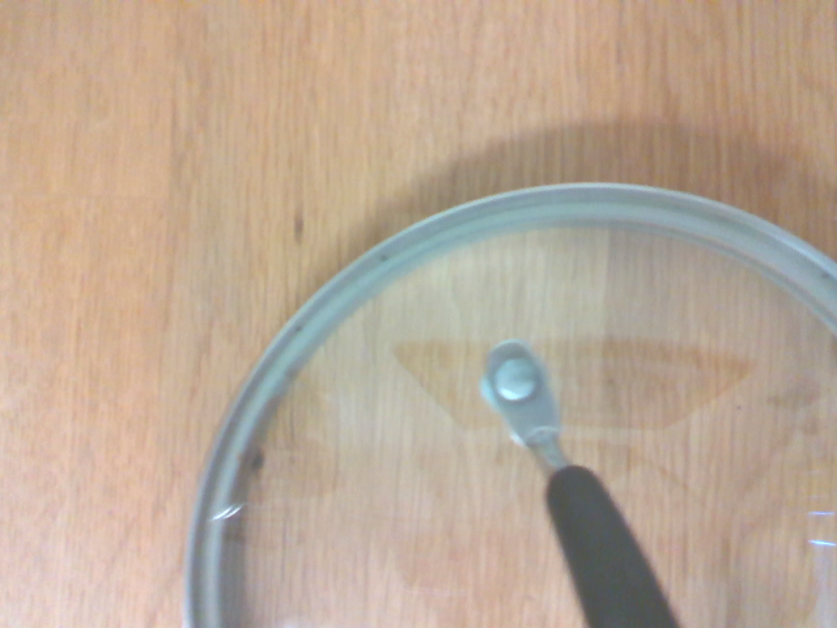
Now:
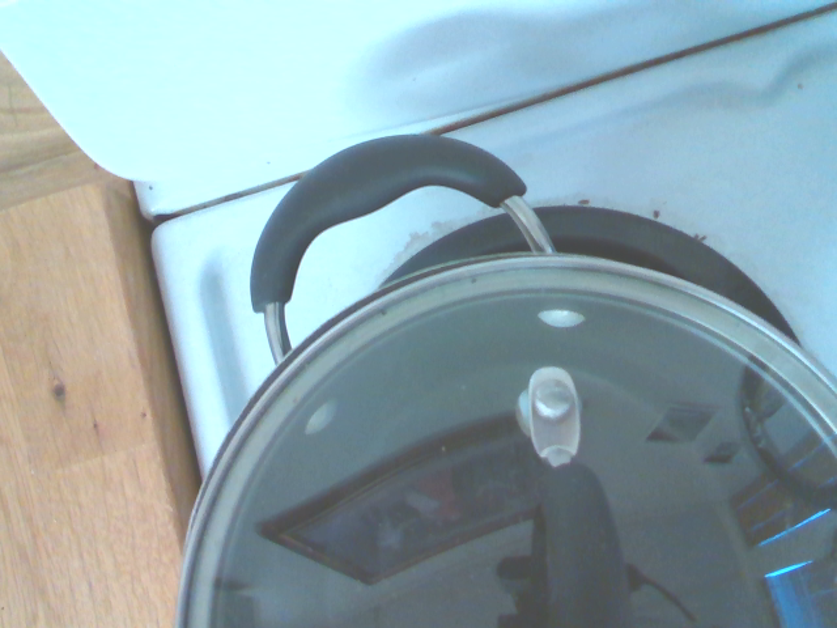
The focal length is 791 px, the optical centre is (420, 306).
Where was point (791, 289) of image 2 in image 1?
out of view
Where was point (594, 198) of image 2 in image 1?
out of view
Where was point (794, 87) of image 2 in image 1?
out of view
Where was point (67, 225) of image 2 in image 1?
out of view
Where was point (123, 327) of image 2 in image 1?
out of view
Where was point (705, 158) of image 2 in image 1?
out of view
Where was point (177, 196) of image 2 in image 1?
out of view
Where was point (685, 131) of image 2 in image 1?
out of view
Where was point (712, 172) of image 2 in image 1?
out of view
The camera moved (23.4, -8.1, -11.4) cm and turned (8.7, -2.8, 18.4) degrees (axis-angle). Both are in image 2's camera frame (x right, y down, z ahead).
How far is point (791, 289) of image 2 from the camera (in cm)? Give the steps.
Match in image 1: out of view, so can't triangulate
Depth by eye ≈ 31.2 cm
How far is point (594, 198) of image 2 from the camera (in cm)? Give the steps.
Match in image 1: out of view, so can't triangulate
Depth by eye ≈ 32.2 cm
